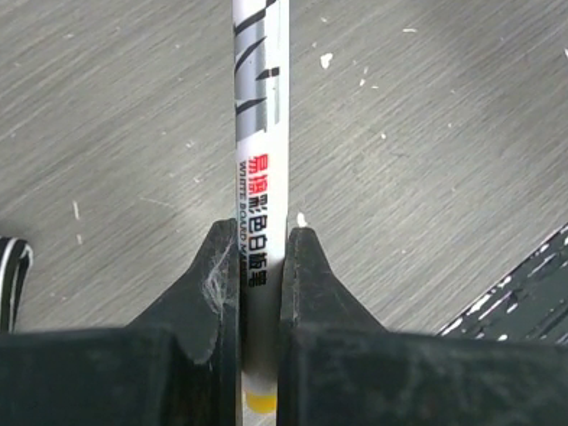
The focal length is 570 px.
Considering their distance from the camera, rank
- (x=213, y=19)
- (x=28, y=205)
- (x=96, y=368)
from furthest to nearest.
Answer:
(x=213, y=19), (x=28, y=205), (x=96, y=368)

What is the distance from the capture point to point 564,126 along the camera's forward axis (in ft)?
1.338

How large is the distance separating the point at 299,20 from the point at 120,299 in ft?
0.688

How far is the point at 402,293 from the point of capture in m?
0.379

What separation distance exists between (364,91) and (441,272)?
131 mm

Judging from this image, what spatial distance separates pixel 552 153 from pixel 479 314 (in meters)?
0.126

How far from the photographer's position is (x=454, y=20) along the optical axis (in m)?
0.390

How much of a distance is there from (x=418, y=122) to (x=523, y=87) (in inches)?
3.40

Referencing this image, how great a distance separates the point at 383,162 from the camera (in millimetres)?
377

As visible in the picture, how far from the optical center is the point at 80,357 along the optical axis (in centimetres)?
3.6

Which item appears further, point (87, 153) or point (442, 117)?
point (442, 117)

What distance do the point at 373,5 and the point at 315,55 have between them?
0.056 meters

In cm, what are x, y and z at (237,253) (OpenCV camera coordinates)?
(-0.9, 0.8, 11.4)

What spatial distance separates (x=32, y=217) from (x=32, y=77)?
0.084 metres

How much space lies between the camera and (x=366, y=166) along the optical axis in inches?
14.74

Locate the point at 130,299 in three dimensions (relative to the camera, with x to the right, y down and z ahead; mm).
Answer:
(-92, 51, 341)

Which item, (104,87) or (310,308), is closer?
(310,308)

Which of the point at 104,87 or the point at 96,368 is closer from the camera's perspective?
the point at 96,368

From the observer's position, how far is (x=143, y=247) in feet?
1.123

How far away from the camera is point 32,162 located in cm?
32.8

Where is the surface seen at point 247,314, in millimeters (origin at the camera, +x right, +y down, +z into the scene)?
(-8, 21, 120)

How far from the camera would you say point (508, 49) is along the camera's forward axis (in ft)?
1.307

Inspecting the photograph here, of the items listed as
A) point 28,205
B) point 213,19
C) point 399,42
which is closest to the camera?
point 28,205
